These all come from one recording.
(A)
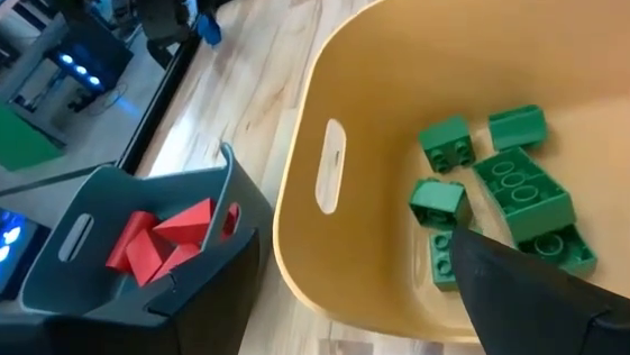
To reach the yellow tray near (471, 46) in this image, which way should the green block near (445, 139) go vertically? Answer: up
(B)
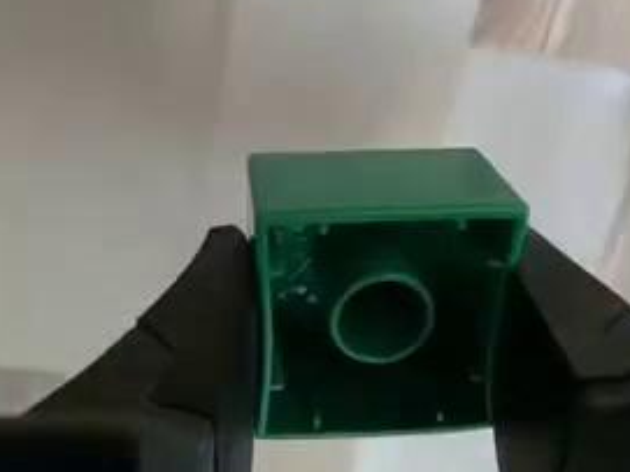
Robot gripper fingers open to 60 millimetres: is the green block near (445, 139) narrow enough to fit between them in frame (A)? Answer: yes
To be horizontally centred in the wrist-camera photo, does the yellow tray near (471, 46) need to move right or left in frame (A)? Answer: left
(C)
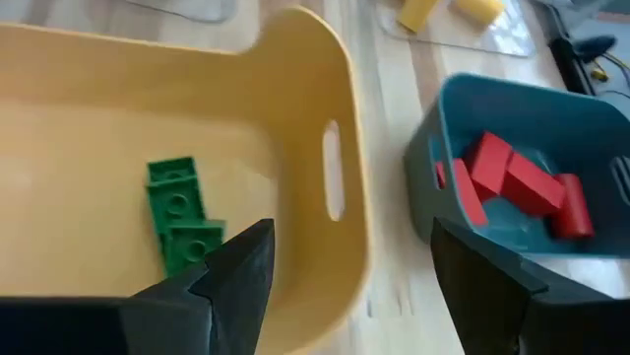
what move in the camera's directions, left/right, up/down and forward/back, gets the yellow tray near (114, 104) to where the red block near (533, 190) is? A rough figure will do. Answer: right 355 millimetres, down 68 millimetres, forward 51 millimetres
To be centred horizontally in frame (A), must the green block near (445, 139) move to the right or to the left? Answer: left
